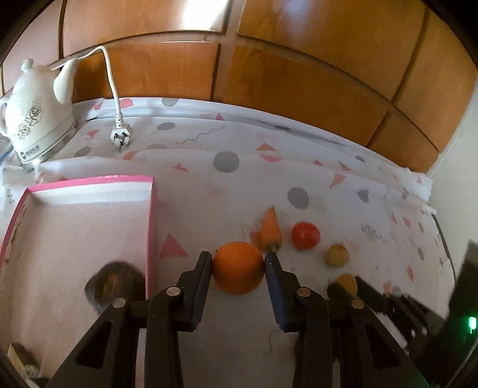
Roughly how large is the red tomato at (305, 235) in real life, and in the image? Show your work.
True size ≈ 2.8 cm
Edges: (303, 221), (308, 249)
Apparent size = sqrt((308 - 303)^2 + (249 - 221)^2) = 28 px
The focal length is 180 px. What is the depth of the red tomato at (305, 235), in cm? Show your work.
Depth = focal length * true size / apparent size = 180 * 2.8 / 28 = 18.0 cm
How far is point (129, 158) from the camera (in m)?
0.190
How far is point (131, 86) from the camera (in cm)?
25.6
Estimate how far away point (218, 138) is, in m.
0.257
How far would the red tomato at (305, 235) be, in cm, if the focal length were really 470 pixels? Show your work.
Depth = focal length * true size / apparent size = 470 * 2.8 / 28 = 47.0 cm
